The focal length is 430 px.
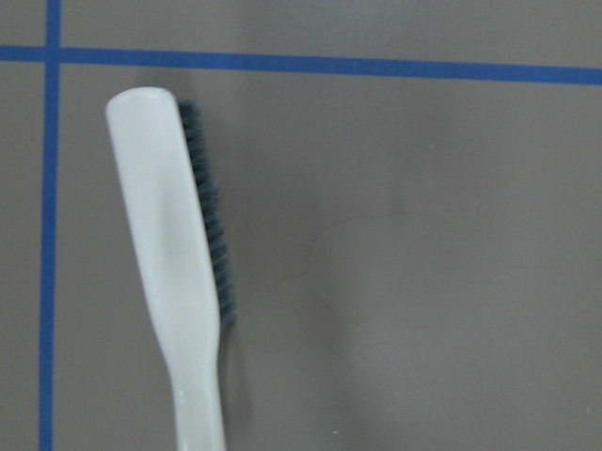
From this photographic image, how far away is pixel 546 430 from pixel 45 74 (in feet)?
1.297

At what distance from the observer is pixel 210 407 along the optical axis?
27.3 centimetres

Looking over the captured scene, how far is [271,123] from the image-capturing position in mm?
274

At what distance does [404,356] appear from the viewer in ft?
0.917

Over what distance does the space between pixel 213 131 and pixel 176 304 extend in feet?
0.364

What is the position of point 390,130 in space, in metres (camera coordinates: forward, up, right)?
(0.270, 0.058, 0.055)

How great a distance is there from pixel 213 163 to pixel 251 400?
15.8 centimetres

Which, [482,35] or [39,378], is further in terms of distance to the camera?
[39,378]

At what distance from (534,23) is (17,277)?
14.49 inches

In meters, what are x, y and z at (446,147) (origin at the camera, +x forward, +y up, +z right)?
(0.269, 0.047, 0.089)

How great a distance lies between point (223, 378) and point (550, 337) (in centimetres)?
21.1

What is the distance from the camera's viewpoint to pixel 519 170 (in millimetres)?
267

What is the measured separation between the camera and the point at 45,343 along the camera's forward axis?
0.294 metres

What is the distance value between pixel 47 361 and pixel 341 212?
0.223 metres

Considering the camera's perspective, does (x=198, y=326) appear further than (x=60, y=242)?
No

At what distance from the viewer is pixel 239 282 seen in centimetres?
28.3

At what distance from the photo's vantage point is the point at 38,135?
0.284 meters

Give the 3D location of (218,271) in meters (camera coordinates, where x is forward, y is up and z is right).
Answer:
(0.283, -0.031, -0.054)

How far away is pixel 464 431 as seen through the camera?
280 mm

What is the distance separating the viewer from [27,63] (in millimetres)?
281

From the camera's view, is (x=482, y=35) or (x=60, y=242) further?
(x=60, y=242)
